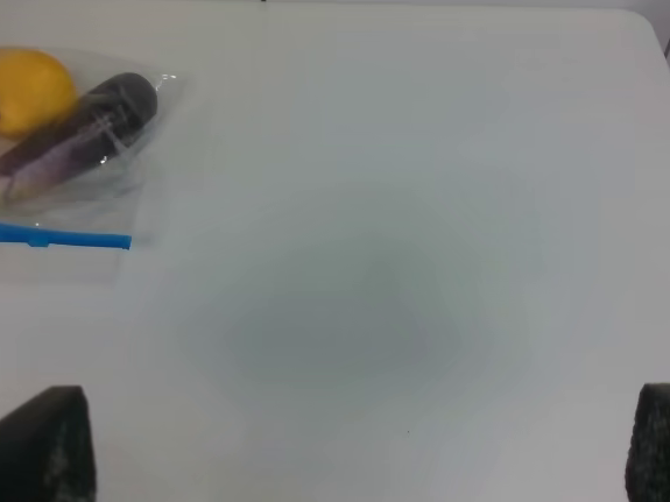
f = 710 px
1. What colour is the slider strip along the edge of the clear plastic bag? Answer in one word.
Blue
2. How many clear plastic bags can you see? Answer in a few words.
Just one bag.
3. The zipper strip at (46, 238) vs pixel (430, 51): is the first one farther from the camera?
No.
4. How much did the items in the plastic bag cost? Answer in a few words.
Can't tell from the photo.
